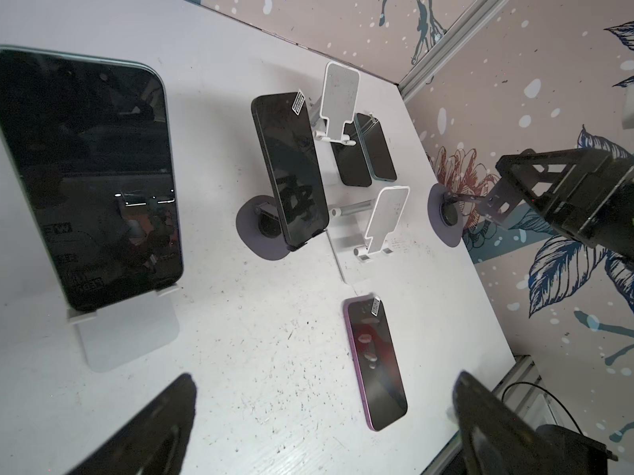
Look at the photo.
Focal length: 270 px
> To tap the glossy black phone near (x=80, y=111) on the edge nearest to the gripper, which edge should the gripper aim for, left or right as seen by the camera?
right
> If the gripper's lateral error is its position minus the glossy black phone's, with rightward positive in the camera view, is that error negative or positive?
positive
